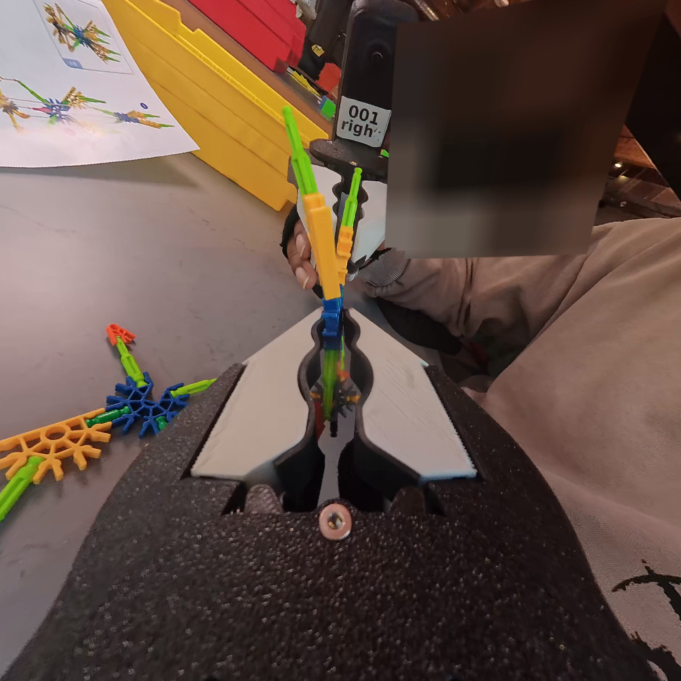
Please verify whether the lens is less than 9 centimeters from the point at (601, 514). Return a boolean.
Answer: False
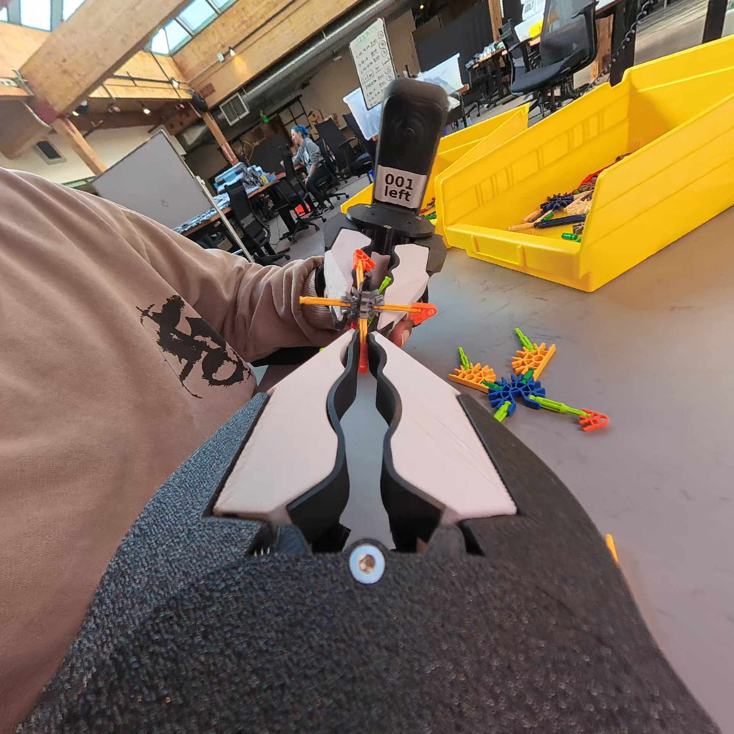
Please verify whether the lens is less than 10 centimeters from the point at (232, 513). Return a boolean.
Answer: True
